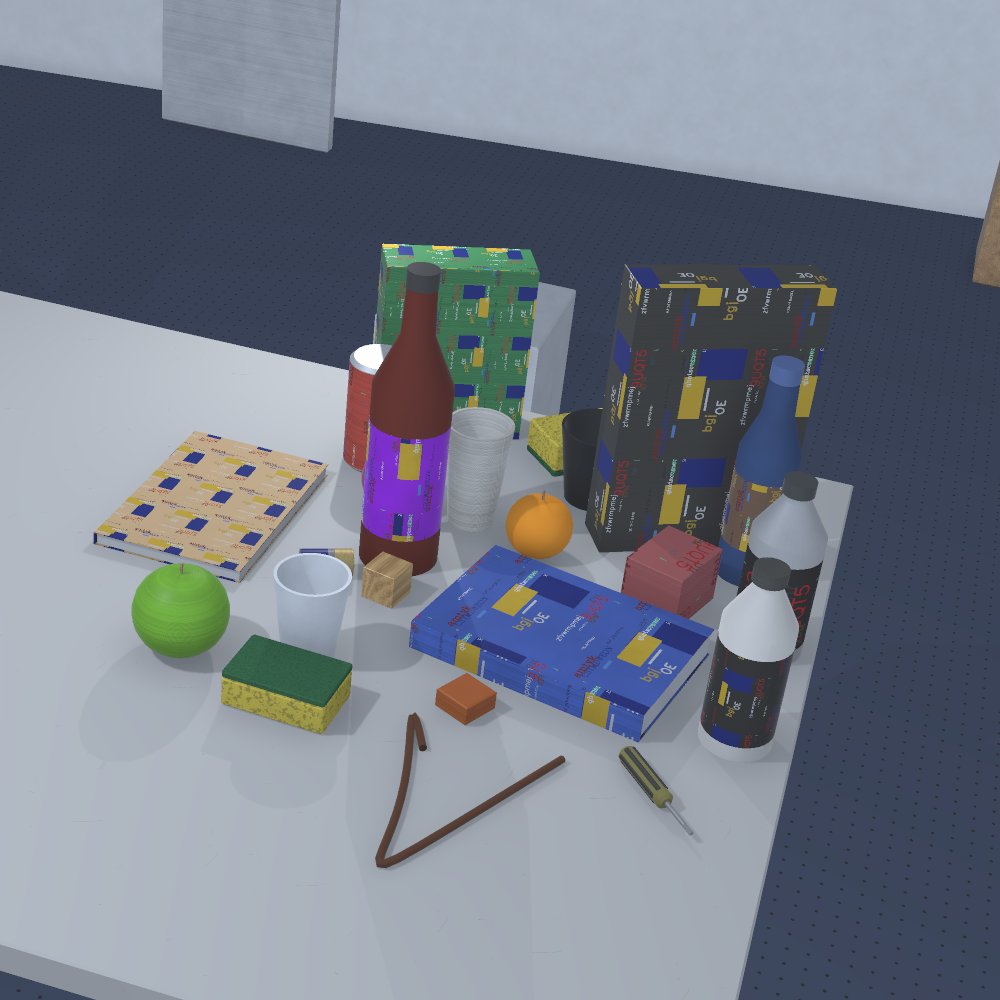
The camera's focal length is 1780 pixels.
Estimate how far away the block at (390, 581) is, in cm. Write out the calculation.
Actual size ≈ 4.9 cm
Opposite edges: (363, 570), (410, 589)
Apparent size = √((410 − 363)² + (589 − 570)²) = 51 px
Depth = focal length × actual size / apparent size = 1780 × 4.9 / 51 = 171.0 cm
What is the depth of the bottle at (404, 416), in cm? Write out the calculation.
Actual size ≈ 7.4 cm
Opposite edges: (369, 413), (451, 422)
Apparent size = √((451 − 369)² + (422 − 413)²) = 82 px
Depth = focal length × actual size / apparent size = 1780 × 7.4 / 82 = 160.6 cm
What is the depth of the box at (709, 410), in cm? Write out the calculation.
Actual size ≈ 27.5 cm
Opposite edges: (691, 534), (732, 265)
Apparent size = √((732 − 691)² + (534 − 265)²) = 272 px
Depth = focal length × actual size / apparent size = 1780 × 27.5 / 272 = 180.0 cm
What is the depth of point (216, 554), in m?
1.66
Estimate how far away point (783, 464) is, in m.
1.67
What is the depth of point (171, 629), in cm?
149.9
